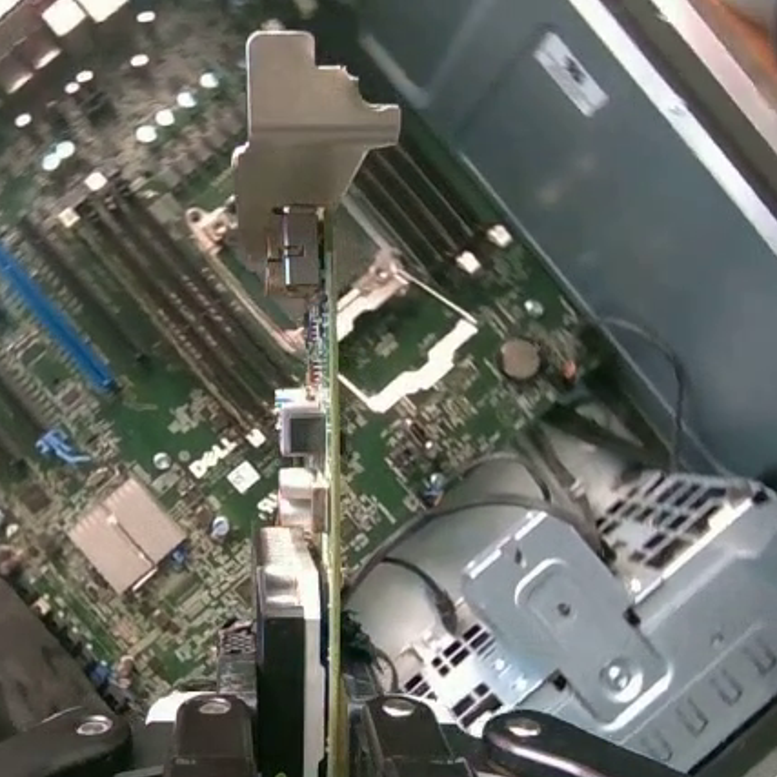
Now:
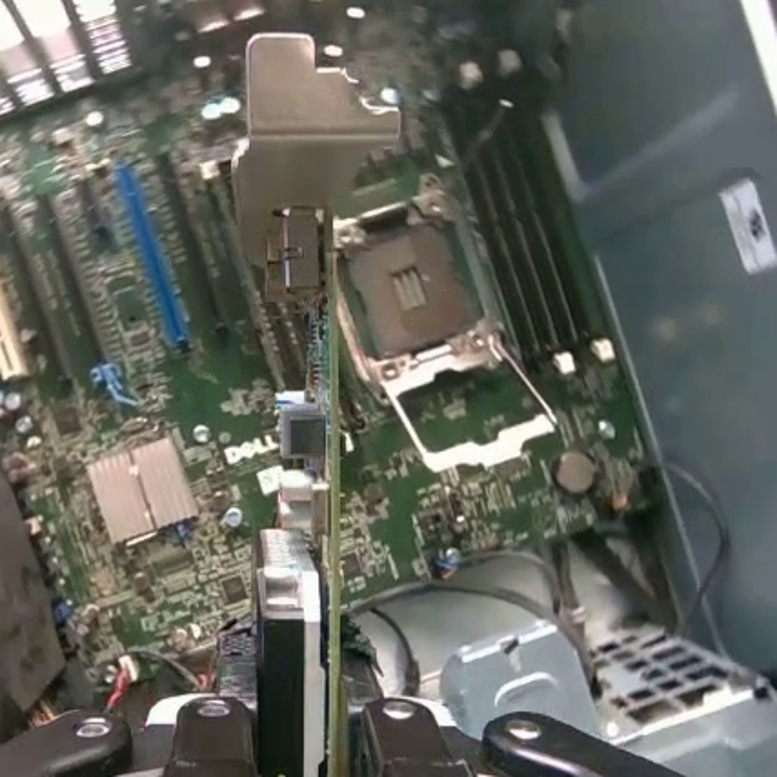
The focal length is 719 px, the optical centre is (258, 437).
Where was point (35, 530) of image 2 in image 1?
[45, 609]
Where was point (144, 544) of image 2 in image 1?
[150, 583]
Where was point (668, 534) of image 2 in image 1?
[630, 381]
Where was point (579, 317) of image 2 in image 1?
[466, 213]
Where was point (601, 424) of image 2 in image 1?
[527, 305]
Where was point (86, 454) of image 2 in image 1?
[63, 521]
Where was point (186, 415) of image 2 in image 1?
[141, 450]
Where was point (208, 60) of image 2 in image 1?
[28, 117]
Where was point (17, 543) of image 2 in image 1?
[28, 628]
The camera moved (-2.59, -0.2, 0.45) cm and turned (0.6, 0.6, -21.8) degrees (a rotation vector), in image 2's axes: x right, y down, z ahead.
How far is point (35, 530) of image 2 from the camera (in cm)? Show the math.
In image 1: (45, 609)
Lens distortion: small
Corrected for the turn = (45, 609) rotated by (-0.6, -0.6, 21.8) degrees = (-14, 524)
Disparity in x = -14 - 35 = -49 px
Pixels from centre = -14 - 258 = -272 px
Depth = (focal length * move right - pixels from centre * move ahead) / disparity = (719 * (-2.59) - (-272) * 0.45) / (-49) = (-1862.21 - (-122.4)) / (-49) = -1739.81 / (-49) = 35.5 cm
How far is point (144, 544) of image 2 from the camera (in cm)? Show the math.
In image 1: (150, 583)
Lens distortion: small
Corrected for the turn = (150, 583) rotated by (-0.6, -0.6, 21.8) degrees = (94, 539)
Disparity in x = 94 - 144 = -50 px
Pixels from centre = 94 - 258 = -164 px
Depth = (focal length * move right - pixels from centre * move ahead) / disparity = (719 * (-2.59) - (-164) * 0.45) / (-50) = (-1862.21 - (-73.8)) / (-50) = -1788.41 / (-50) = 35.8 cm
